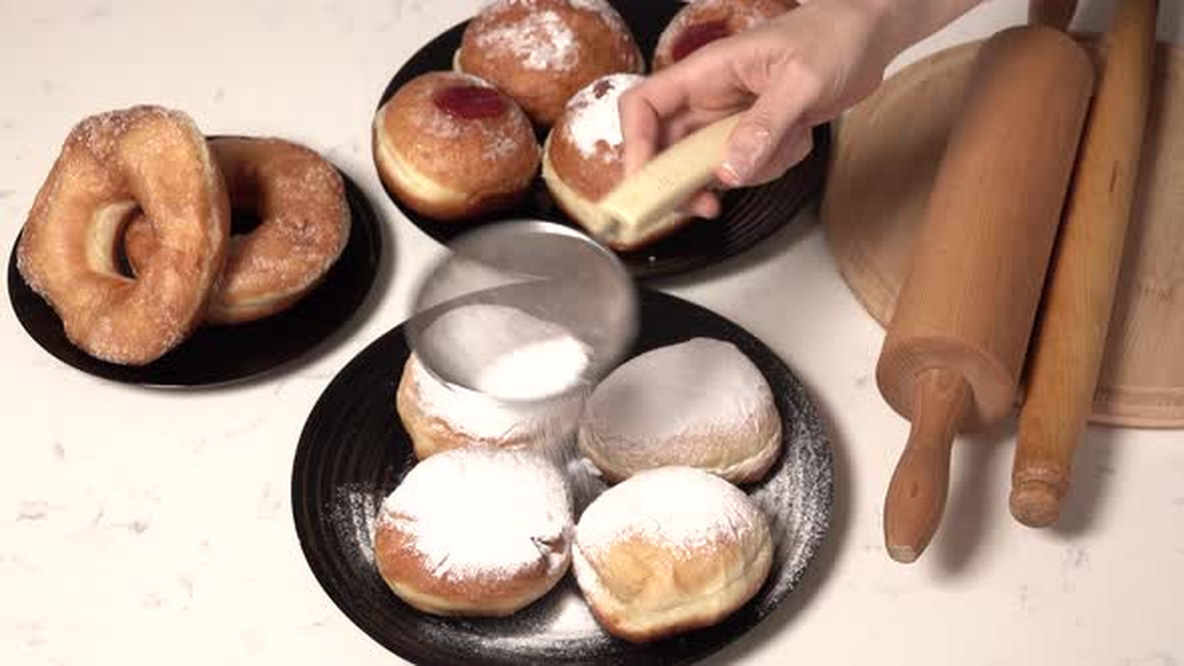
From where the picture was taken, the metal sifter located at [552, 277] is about 81.1 cm away.
